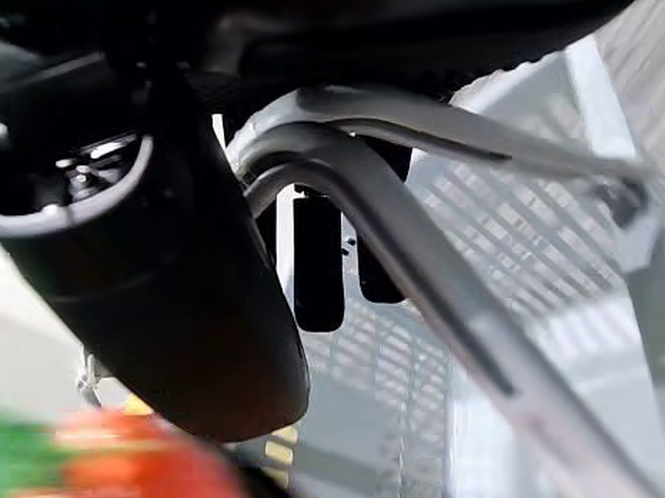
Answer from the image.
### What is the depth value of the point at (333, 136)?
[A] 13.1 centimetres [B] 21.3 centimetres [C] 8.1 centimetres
[C] 8.1 centimetres

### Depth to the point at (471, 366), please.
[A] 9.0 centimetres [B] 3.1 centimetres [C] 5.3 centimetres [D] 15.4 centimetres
[A] 9.0 centimetres

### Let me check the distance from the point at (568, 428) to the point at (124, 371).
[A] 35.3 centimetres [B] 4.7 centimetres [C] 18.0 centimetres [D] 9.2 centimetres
[D] 9.2 centimetres

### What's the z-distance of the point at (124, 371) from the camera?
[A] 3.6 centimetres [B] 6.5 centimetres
[B] 6.5 centimetres

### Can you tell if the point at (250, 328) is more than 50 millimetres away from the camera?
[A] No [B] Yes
[B] Yes

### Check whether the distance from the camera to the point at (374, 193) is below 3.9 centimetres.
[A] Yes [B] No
[B] No

